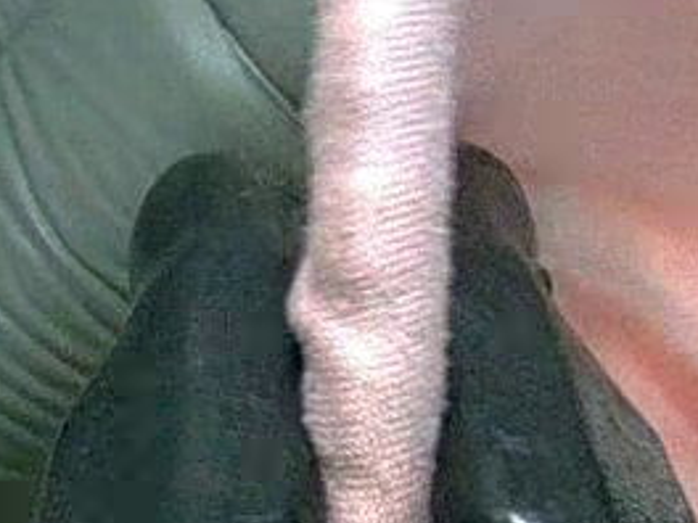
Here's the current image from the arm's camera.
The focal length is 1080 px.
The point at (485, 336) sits 0.066 m from the camera.
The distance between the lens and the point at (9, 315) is 0.578 m.
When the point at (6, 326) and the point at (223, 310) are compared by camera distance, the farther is the point at (6, 326).
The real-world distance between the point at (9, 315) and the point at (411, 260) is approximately 0.550 m.
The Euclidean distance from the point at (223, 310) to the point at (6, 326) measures 0.545 m.
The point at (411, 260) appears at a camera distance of 0.063 m.
